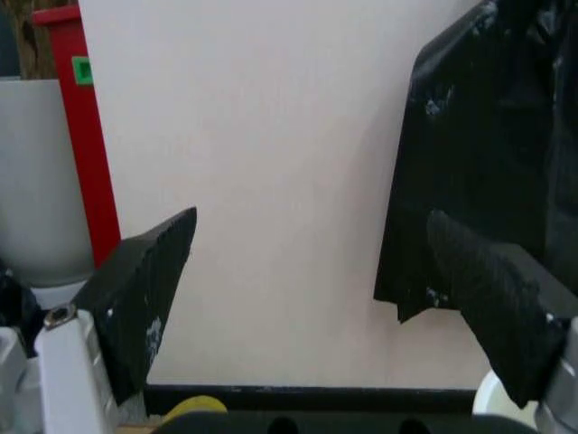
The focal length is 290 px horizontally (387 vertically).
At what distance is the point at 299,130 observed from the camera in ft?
1.50

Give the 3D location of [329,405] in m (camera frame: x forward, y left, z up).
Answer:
(0.588, -0.082, -0.279)

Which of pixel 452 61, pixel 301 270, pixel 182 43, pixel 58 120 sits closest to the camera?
pixel 452 61

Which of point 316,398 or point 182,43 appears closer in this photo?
point 182,43

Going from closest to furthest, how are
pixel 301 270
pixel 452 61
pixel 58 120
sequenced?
pixel 452 61 → pixel 301 270 → pixel 58 120

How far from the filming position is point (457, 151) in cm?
39.0

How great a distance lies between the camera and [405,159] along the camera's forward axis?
0.39m

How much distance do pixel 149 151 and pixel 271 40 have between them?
0.24 metres

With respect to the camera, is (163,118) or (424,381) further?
(424,381)

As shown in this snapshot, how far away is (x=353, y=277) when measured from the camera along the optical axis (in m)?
0.52

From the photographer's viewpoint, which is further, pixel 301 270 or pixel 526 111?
pixel 301 270

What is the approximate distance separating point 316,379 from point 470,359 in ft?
0.96

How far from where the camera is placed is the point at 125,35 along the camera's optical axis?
1.412 ft

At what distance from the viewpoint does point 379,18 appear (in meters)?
0.41

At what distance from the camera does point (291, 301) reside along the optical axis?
536 millimetres

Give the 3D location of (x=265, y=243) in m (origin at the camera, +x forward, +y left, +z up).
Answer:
(0.509, 0.039, -0.030)

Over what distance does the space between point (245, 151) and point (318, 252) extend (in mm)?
179

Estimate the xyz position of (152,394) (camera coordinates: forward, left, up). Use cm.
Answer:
(59.6, 28.1, -26.8)

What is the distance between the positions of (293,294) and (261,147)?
20.6 cm

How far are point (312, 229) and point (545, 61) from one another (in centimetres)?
34.5

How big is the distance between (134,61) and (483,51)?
48.1 centimetres

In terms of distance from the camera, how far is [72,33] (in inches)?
21.95

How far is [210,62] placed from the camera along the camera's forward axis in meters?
0.44
